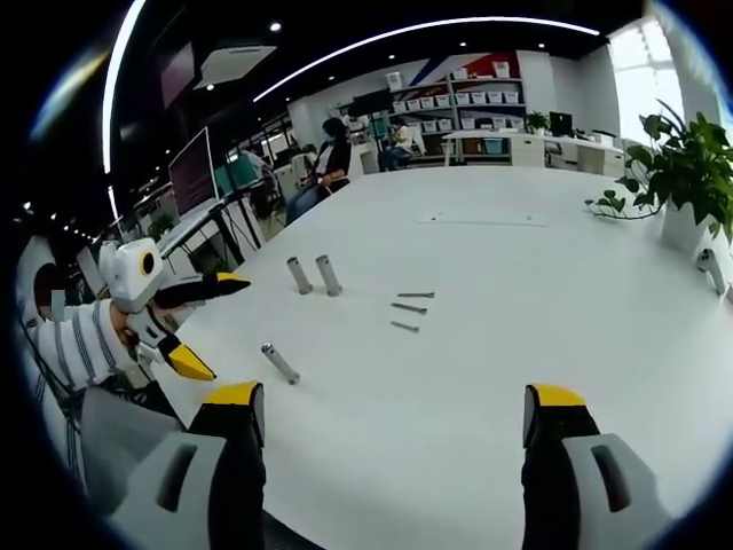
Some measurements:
How far is pixel (341, 148) from where the picture was taken? -> 2.10m
what is distance between pixel (469, 453) and pixel (378, 171) -> 4.29m
What distance is pixel (346, 334) from the camera at? -> 0.31m
How far from the camera would you say pixel (469, 453) is? -> 0.16m
